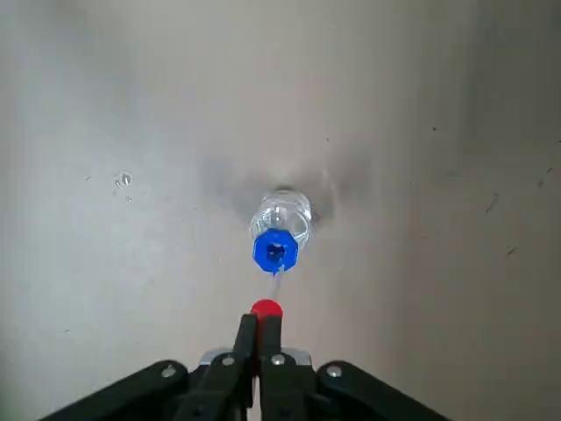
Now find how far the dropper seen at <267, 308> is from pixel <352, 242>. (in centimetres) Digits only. 22.4
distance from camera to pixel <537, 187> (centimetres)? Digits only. 32.8
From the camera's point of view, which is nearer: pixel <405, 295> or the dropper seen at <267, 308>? dropper seen at <267, 308>
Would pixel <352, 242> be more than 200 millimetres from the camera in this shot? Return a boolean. true
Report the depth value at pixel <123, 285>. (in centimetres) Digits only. 40.8
